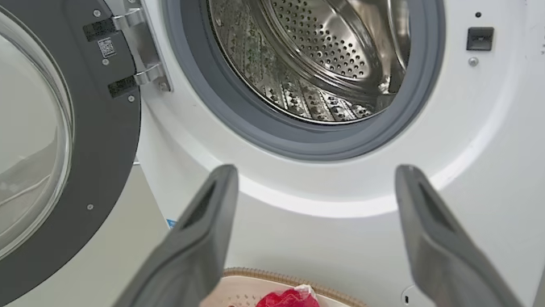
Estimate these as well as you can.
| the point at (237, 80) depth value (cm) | 61.3 |
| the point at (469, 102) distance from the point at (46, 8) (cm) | 46.0 |
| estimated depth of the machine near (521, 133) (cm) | 36.9 |
